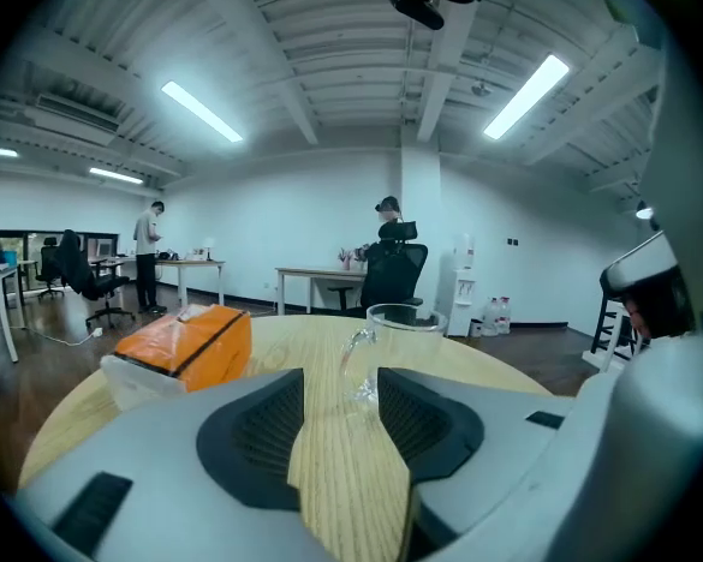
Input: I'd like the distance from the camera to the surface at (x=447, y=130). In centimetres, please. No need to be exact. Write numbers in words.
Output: two hundred twelve centimetres
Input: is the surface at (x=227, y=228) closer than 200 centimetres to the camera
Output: no
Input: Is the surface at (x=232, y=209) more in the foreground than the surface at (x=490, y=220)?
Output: no
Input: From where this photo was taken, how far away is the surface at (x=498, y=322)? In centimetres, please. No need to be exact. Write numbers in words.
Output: two hundred twenty-seven centimetres
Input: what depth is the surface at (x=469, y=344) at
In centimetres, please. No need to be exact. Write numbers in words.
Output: two hundred two centimetres
